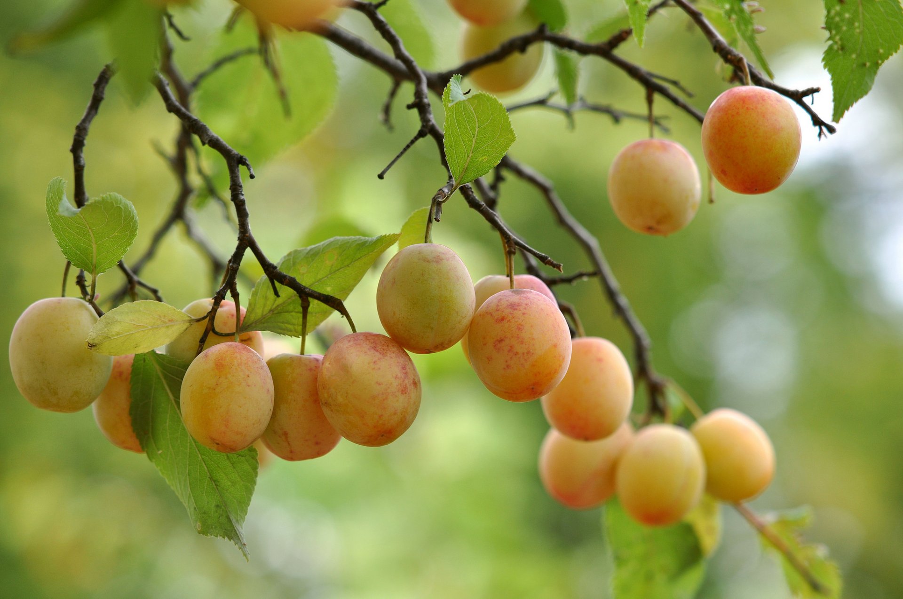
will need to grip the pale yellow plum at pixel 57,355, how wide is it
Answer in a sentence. The physical width of the pale yellow plum at pixel 57,355 comes out to 0.027 meters.
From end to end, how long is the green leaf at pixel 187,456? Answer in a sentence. Based on the photo, the length of the green leaf at pixel 187,456 is estimated at 0.063 meters.
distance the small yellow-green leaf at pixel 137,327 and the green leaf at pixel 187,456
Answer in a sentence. The green leaf at pixel 187,456 lies at a distance from the small yellow-green leaf at pixel 137,327 of about 0.042 meters.
